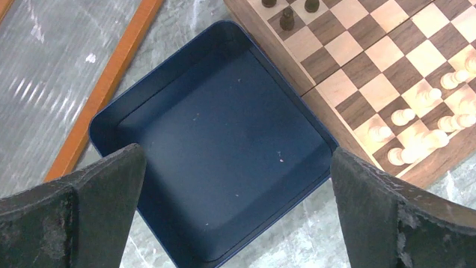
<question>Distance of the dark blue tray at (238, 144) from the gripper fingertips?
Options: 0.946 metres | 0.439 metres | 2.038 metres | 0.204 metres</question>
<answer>0.204 metres</answer>
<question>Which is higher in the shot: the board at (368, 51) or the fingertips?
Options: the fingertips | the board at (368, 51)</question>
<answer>the board at (368, 51)</answer>
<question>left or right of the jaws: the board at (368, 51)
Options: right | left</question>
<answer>right</answer>
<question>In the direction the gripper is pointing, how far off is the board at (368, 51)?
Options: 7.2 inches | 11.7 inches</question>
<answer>7.2 inches</answer>
